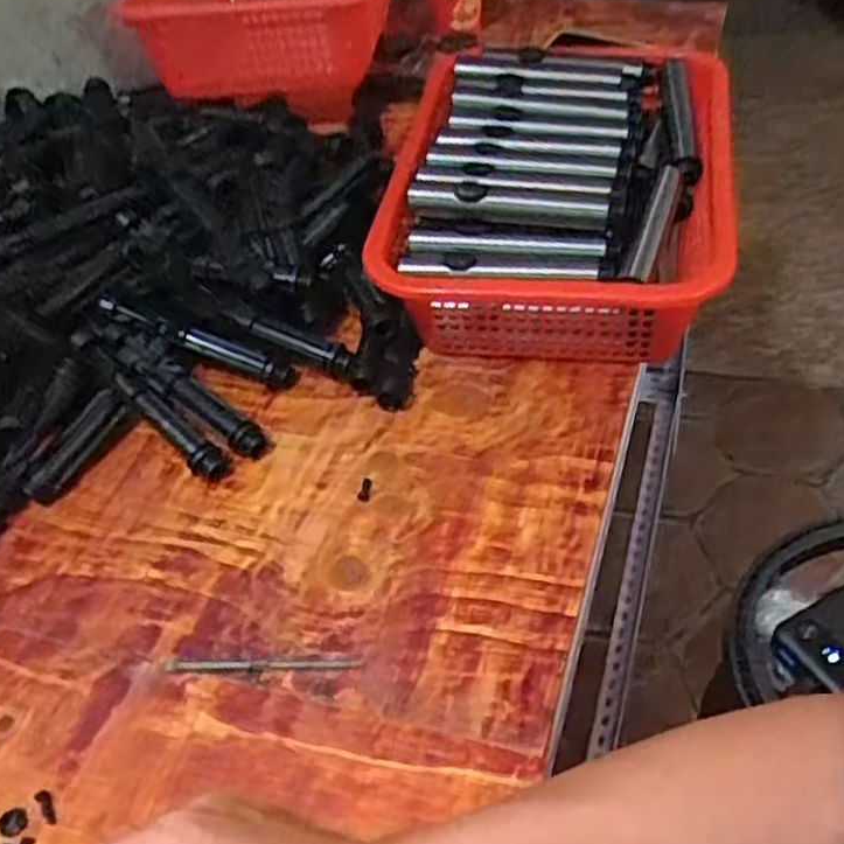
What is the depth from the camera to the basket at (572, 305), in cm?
68.7
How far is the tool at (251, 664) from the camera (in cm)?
50.1
